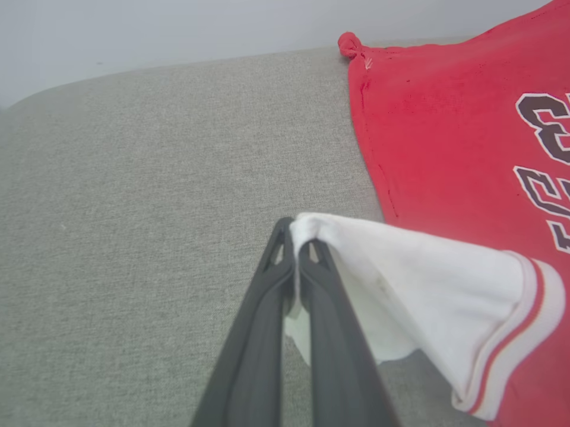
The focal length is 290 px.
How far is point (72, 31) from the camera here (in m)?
0.528

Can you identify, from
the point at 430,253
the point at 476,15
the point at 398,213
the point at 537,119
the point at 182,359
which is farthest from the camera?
the point at 476,15

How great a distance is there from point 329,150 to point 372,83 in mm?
109

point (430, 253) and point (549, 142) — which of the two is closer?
point (430, 253)

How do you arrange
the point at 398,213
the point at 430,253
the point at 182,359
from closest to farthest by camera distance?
1. the point at 430,253
2. the point at 182,359
3. the point at 398,213

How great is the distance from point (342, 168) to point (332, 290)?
0.157 m

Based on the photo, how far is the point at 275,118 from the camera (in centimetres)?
26.2

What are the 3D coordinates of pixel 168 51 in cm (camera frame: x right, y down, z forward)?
(-21.9, -30.9, 55.7)

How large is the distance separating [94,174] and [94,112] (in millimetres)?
109

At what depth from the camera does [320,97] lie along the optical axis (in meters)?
0.276

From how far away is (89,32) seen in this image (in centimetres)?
53.0

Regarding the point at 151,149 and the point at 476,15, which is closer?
the point at 151,149

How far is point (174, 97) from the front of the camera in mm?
309

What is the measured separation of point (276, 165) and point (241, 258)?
8.1 centimetres

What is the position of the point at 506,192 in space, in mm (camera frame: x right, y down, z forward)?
(152, -14, 183)

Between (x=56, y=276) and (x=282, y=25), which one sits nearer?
(x=56, y=276)

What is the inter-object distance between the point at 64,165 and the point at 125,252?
0.126 meters

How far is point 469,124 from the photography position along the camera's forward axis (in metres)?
0.226

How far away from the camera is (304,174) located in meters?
0.216

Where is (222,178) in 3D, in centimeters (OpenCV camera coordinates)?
(-4.6, -2.7, 22.3)

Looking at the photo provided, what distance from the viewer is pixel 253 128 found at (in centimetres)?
25.7

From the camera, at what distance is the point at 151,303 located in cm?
17.4

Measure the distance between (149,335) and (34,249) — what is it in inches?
4.56
